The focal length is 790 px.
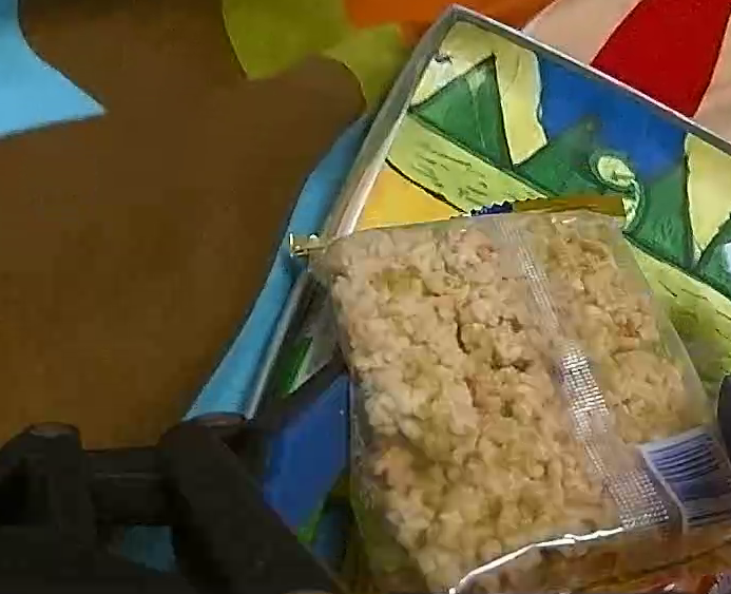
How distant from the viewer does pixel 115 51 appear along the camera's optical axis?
18.9 centimetres

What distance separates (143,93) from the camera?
0.185m

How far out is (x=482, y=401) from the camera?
14.5 cm

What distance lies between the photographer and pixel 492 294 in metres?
0.163

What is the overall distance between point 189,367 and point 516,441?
69mm

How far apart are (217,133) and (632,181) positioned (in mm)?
197

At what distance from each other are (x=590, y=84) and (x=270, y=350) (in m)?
0.205

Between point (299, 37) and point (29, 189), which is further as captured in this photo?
point (299, 37)

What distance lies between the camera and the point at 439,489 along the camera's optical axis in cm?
13.4

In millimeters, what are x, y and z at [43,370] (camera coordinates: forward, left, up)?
(133, 59, -15)

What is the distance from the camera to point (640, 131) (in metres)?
0.318

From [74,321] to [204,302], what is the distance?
1.36 inches

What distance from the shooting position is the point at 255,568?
2.87 inches

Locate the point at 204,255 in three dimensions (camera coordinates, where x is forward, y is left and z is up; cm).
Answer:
(17.3, 3.6, 0.8)

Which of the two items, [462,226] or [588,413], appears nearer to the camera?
[588,413]

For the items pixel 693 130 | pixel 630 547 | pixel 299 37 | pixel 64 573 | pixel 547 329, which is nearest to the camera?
pixel 64 573

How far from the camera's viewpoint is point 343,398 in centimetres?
14.2

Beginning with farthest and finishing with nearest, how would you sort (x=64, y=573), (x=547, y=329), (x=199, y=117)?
(x=199, y=117) > (x=547, y=329) > (x=64, y=573)

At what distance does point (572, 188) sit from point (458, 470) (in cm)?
19.8

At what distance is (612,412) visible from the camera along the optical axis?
5.65 inches

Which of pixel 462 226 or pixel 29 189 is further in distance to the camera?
pixel 462 226

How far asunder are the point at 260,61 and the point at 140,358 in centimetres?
12.6

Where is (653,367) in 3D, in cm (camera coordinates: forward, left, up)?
(15.1, -5.8, -1.5)
